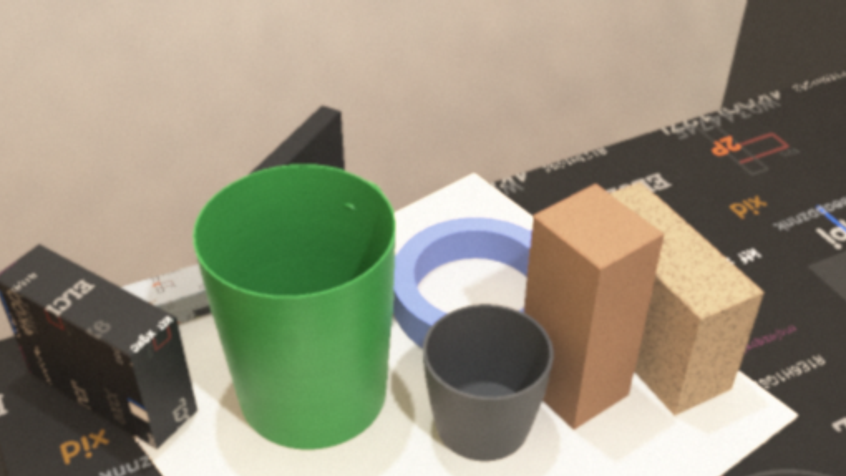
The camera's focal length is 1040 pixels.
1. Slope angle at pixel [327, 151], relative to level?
90°
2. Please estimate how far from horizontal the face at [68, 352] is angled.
90°
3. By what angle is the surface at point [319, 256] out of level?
86°
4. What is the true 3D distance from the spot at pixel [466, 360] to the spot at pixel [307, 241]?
0.11 m
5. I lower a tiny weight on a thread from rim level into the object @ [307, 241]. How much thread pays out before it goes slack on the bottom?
0.11 m
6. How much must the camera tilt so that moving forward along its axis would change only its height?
49°
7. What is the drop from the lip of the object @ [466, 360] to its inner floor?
0.05 m
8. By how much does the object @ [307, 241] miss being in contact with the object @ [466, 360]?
0.02 m
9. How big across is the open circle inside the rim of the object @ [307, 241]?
0.09 m
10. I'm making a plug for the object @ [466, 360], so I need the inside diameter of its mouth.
0.06 m
